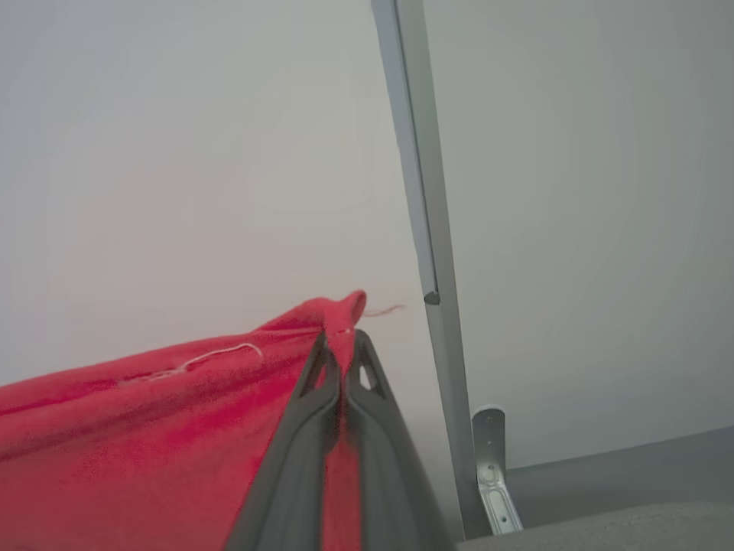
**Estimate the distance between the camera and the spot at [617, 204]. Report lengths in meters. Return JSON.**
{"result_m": 0.441}

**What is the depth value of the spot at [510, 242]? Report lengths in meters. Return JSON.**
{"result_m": 0.452}

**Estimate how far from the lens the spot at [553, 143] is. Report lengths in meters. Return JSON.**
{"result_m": 0.407}

